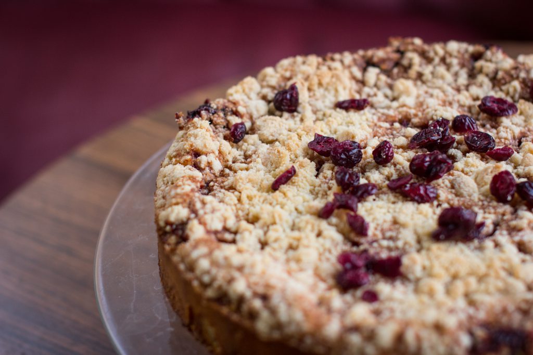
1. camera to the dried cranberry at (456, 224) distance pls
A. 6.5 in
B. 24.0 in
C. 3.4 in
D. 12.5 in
D. 12.5 in
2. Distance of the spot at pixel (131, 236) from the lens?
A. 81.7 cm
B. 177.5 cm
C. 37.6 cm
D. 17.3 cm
C. 37.6 cm
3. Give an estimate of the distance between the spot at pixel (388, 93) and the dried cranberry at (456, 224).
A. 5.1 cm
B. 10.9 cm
B. 10.9 cm
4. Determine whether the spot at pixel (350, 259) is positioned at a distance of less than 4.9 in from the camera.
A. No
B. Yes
A. No
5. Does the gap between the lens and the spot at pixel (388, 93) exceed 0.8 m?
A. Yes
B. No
B. No
